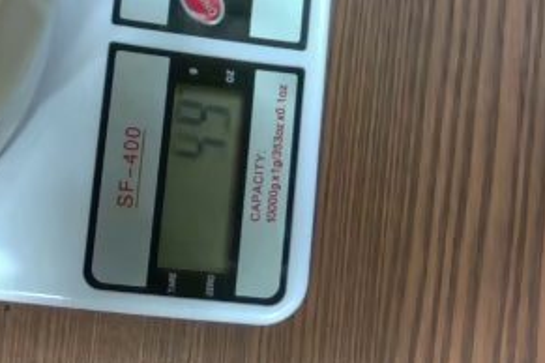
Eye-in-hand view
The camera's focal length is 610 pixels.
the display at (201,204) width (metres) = 0.020
